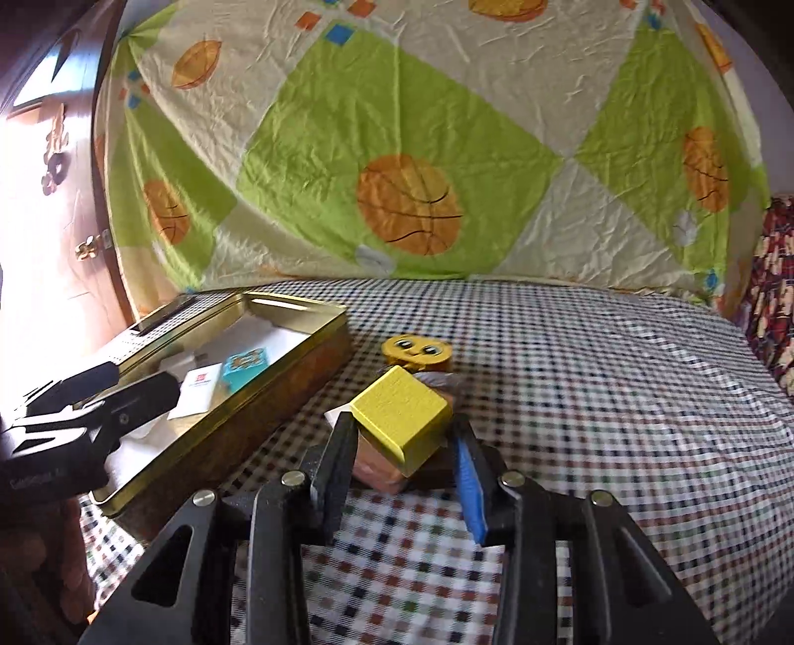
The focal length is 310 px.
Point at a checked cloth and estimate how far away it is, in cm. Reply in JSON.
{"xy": [646, 399], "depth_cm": 21.1}
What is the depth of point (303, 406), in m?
0.250
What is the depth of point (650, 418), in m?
0.192
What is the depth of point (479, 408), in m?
0.235
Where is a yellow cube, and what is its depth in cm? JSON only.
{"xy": [403, 415], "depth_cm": 10.2}
